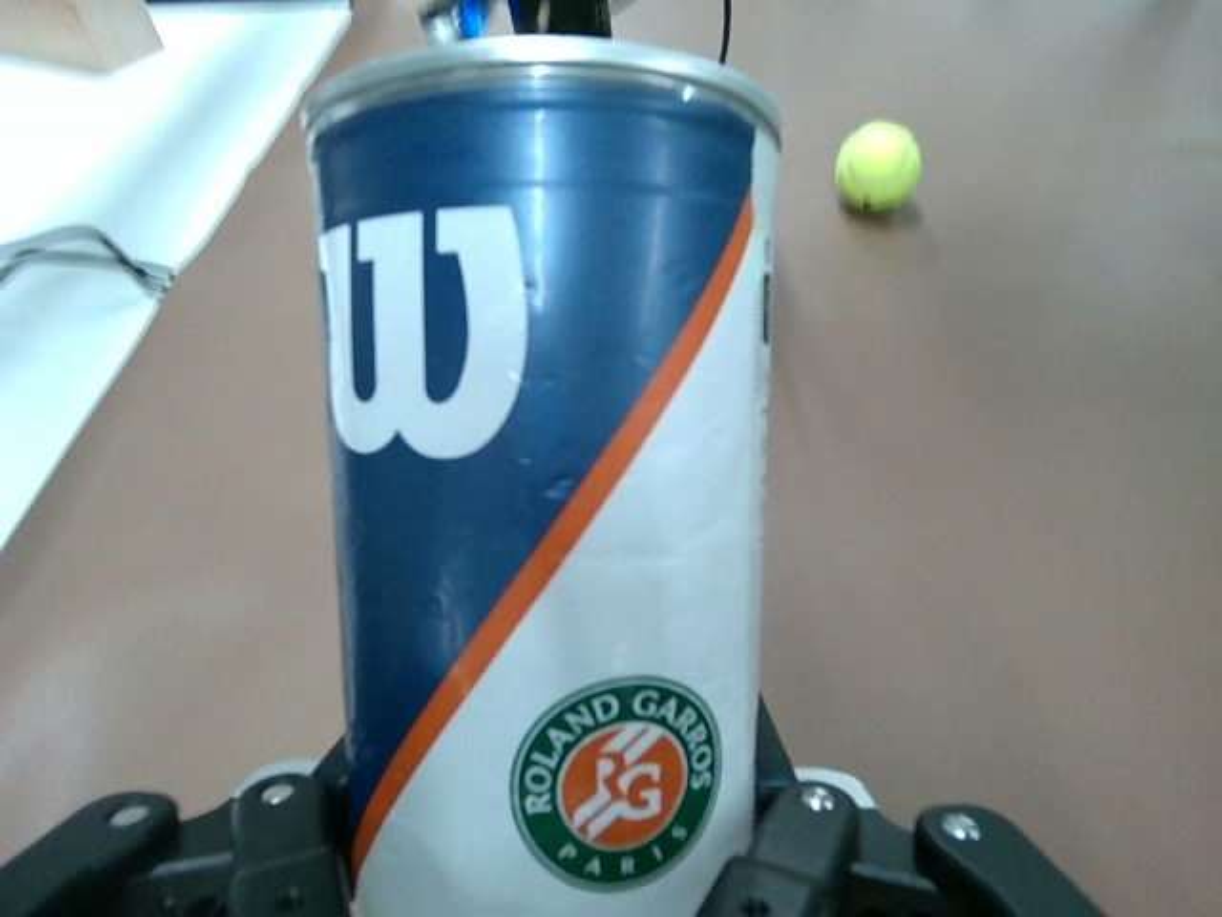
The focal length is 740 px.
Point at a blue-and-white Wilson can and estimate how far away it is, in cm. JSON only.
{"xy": [545, 209], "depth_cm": 8.4}
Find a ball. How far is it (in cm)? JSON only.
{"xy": [881, 153], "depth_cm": 60.9}
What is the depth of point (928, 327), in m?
0.545
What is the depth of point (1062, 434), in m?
0.471
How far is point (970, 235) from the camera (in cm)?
62.2
